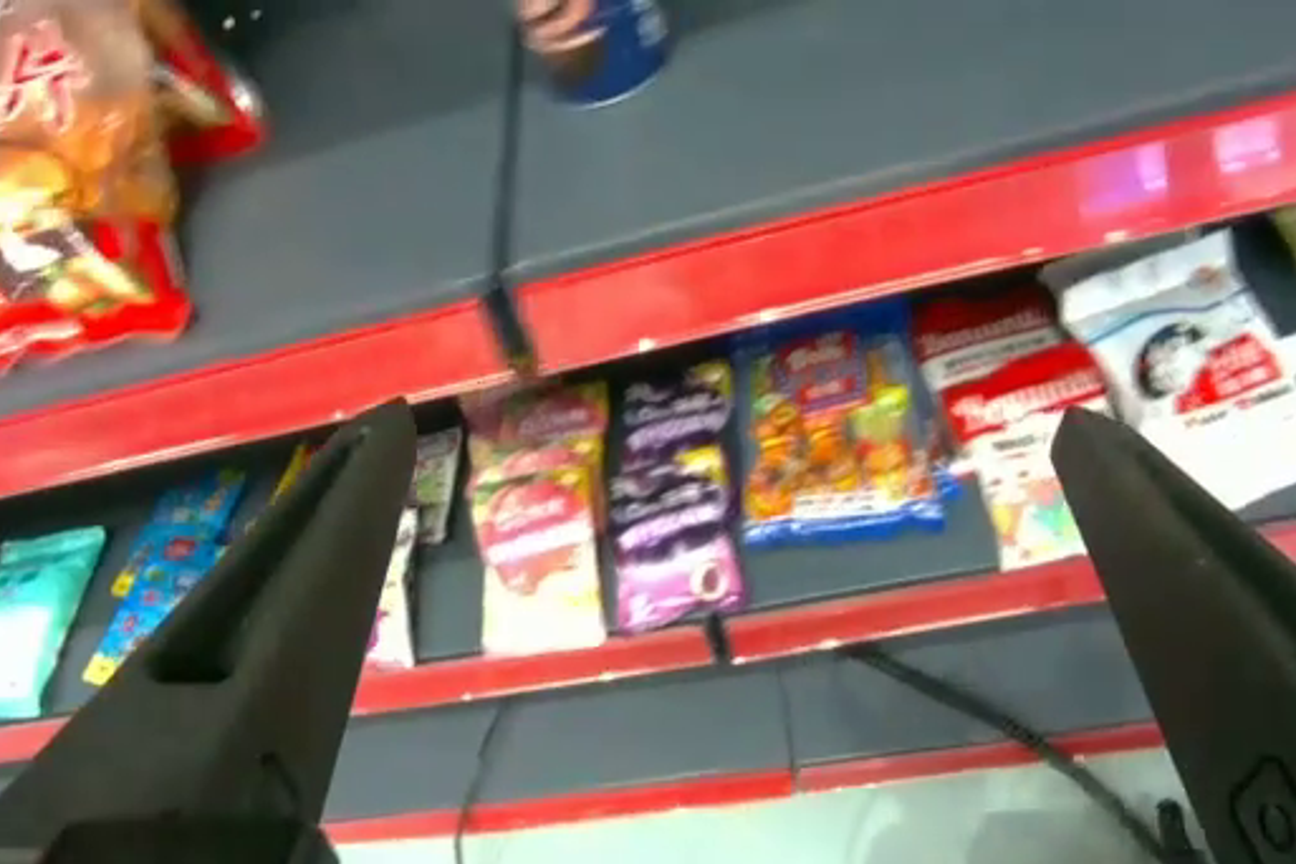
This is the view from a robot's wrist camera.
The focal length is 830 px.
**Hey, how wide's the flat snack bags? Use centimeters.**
It's about 11.4 cm across.

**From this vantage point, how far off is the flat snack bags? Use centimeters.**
The camera is 72.9 cm from the flat snack bags.

